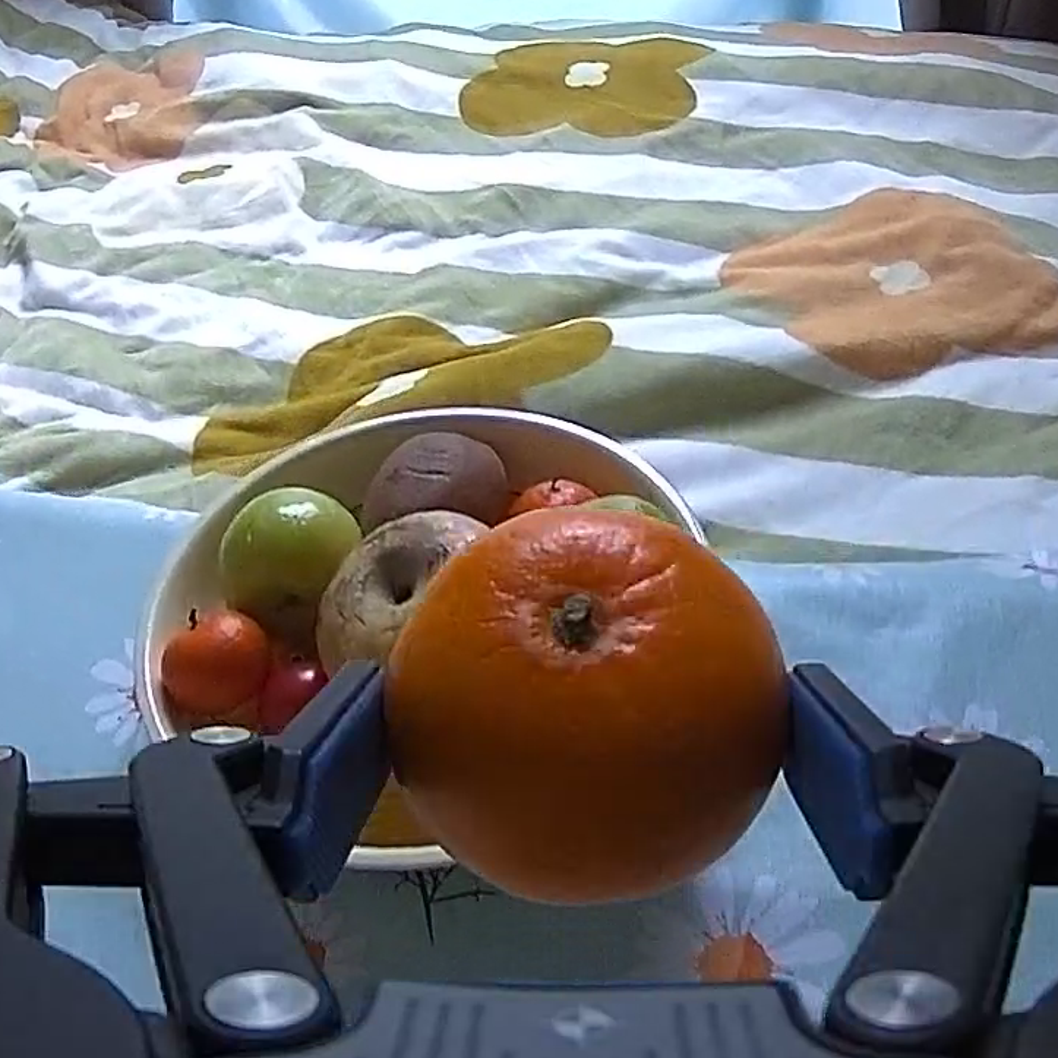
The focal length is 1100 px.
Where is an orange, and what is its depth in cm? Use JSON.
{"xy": [584, 678], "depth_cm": 11.8}
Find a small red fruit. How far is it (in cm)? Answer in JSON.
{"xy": [211, 672], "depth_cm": 33.4}
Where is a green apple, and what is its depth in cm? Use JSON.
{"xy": [284, 546], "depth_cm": 36.1}
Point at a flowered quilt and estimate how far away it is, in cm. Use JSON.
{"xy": [902, 294], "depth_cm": 82.8}
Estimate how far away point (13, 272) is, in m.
1.011
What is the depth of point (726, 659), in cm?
12.2
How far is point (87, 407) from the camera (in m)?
0.826
